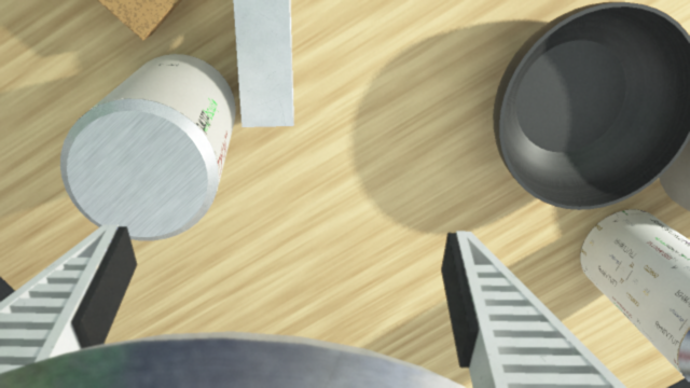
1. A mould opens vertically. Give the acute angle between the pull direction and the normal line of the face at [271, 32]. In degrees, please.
0 degrees
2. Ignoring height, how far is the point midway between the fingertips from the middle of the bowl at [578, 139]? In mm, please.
193 mm
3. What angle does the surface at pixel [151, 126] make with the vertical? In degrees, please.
90 degrees
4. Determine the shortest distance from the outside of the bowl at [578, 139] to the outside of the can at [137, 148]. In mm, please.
157 mm
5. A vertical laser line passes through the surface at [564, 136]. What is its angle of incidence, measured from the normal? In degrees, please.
0 degrees
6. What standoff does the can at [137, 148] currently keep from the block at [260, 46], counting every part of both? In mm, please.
6 mm
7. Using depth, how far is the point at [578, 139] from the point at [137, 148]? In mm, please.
290 mm
